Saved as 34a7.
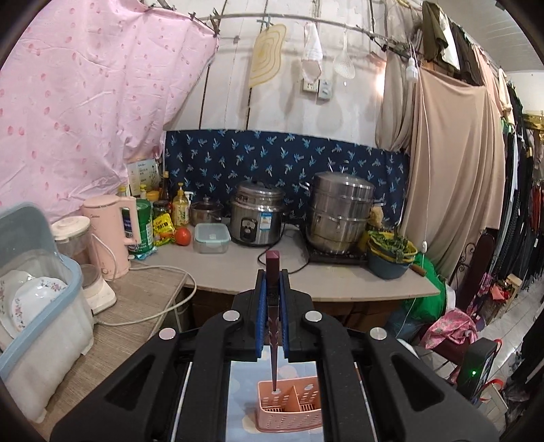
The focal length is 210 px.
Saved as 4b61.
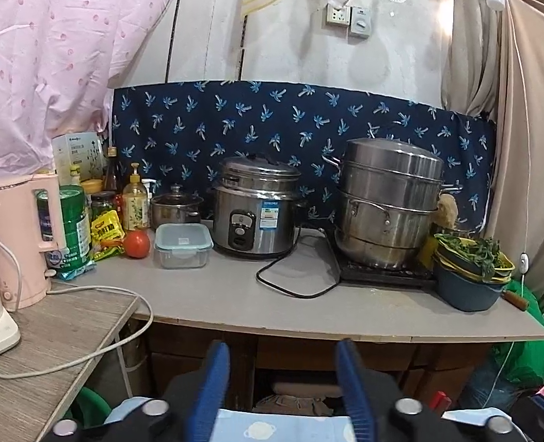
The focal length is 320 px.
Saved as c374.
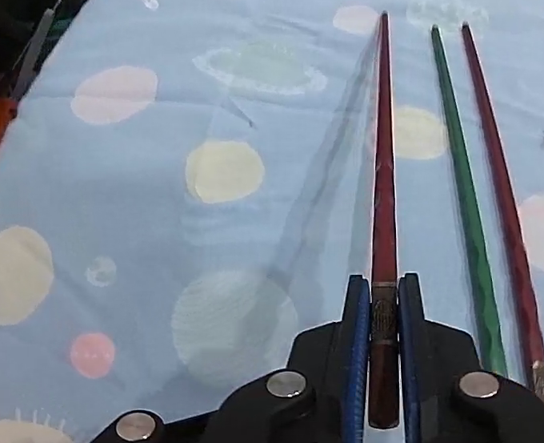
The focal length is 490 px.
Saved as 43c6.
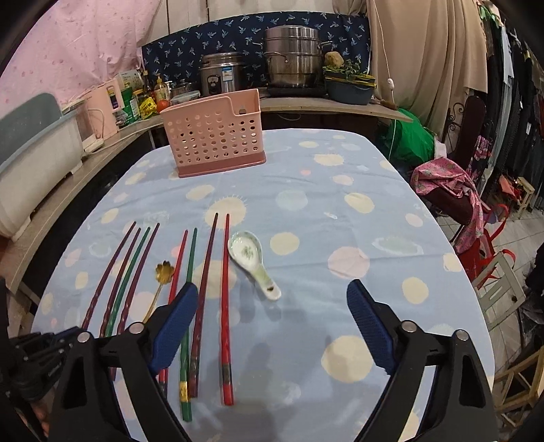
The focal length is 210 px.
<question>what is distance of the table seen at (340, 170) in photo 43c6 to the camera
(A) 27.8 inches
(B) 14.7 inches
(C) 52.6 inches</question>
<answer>(B) 14.7 inches</answer>
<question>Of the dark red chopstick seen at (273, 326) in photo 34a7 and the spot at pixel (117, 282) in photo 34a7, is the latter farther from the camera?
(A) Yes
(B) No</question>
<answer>(A) Yes</answer>
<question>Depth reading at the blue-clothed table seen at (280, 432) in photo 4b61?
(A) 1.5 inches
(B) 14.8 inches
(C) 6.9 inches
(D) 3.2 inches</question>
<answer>(B) 14.8 inches</answer>
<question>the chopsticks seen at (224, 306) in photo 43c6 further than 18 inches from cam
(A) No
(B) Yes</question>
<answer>(A) No</answer>
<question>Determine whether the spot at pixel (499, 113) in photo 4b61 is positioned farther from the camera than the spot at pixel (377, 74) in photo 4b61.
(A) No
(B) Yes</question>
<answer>(A) No</answer>
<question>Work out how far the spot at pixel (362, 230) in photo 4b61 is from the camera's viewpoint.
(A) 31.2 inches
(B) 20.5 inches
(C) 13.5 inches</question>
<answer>(A) 31.2 inches</answer>
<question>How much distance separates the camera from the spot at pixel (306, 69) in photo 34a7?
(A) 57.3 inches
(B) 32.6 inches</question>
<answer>(B) 32.6 inches</answer>
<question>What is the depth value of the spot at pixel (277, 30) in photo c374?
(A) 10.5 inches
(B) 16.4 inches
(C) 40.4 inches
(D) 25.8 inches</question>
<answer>(A) 10.5 inches</answer>
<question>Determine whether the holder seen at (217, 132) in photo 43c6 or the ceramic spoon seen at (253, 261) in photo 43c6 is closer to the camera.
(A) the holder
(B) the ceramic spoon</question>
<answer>(B) the ceramic spoon</answer>
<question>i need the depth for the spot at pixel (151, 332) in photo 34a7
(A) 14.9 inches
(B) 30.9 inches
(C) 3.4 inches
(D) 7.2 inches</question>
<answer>(A) 14.9 inches</answer>
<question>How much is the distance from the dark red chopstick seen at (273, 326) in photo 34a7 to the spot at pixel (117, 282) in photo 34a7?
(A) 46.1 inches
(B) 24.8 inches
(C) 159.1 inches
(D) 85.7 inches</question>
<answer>(B) 24.8 inches</answer>
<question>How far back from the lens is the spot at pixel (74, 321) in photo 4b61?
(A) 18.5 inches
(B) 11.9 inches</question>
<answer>(A) 18.5 inches</answer>
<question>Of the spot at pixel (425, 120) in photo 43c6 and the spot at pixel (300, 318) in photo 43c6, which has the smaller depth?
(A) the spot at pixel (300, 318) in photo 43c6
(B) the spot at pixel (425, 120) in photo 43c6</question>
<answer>(A) the spot at pixel (300, 318) in photo 43c6</answer>
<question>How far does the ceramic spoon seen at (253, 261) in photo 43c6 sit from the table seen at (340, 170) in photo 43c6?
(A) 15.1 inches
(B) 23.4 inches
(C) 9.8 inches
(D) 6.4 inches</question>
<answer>(C) 9.8 inches</answer>
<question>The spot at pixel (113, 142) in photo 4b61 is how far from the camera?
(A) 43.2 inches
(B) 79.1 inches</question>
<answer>(A) 43.2 inches</answer>
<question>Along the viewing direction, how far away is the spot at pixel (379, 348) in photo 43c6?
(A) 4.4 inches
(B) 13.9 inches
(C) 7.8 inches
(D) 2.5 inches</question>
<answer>(D) 2.5 inches</answer>
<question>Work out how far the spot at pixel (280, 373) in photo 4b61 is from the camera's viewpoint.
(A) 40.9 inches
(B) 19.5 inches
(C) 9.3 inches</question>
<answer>(A) 40.9 inches</answer>
